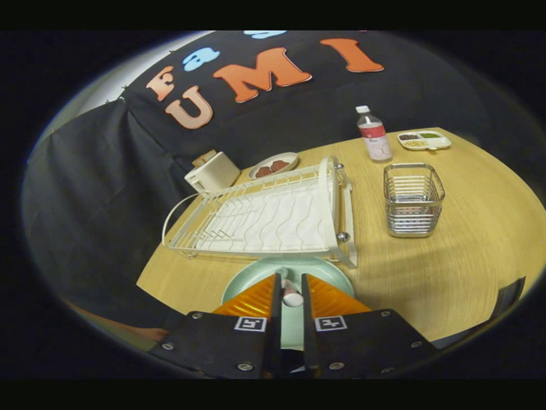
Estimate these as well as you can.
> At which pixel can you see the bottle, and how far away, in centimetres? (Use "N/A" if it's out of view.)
373,135, 35.5 centimeters
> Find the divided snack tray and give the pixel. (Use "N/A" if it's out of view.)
424,140
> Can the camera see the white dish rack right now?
Yep.
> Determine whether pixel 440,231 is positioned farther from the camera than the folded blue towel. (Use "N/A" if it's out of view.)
N/A
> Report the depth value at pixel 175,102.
Around 76.3 centimeters.
